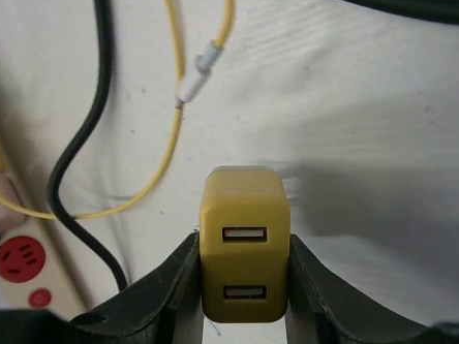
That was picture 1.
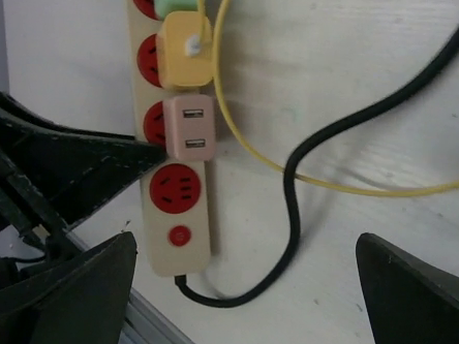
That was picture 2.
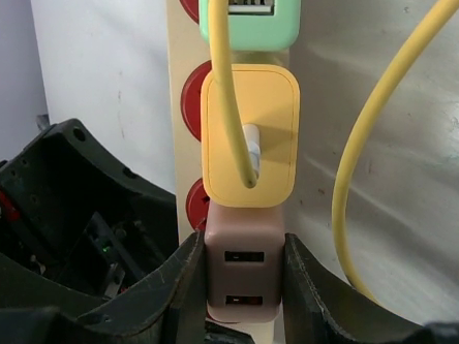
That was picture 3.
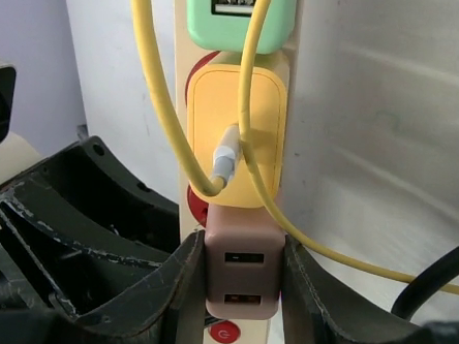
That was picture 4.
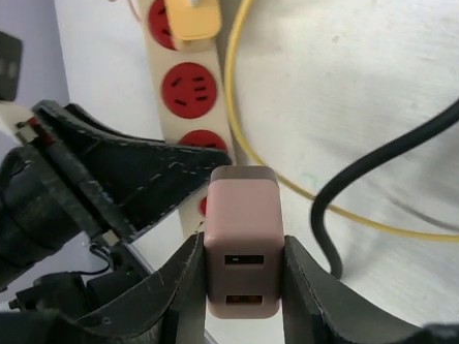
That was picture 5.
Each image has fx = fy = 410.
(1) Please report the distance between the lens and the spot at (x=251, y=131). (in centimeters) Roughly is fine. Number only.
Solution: 28
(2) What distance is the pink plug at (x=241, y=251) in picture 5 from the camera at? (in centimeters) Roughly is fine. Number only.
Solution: 13
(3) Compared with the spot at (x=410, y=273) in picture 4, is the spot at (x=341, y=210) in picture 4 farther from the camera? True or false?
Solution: true
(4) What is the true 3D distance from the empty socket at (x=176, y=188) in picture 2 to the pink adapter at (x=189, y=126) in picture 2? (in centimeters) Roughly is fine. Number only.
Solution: 6
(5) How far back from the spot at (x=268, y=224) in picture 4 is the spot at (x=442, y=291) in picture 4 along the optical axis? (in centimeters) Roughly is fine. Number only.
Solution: 3
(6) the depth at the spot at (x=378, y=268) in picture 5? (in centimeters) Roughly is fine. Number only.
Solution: 21
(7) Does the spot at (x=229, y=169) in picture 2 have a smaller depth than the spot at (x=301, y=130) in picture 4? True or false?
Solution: false
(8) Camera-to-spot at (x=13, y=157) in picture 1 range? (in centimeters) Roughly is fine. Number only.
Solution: 37
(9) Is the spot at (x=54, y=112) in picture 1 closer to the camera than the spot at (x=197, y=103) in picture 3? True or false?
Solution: false
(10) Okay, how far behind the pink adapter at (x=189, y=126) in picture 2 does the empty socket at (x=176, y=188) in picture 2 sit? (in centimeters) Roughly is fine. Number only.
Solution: 5
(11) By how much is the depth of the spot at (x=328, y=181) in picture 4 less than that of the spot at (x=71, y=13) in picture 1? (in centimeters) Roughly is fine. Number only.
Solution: 3
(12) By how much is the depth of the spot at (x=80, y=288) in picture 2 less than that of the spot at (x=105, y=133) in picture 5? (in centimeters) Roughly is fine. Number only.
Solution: 16
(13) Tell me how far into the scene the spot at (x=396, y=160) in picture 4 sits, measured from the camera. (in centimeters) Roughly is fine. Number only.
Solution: 17
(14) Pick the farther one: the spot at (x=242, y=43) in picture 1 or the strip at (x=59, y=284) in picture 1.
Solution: strip at (x=59, y=284) in picture 1
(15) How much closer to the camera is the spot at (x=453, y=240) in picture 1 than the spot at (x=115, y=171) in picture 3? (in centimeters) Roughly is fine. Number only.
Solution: 9
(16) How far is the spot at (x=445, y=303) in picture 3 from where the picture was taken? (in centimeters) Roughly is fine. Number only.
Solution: 14
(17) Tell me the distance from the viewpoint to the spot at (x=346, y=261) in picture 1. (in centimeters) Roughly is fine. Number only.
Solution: 16
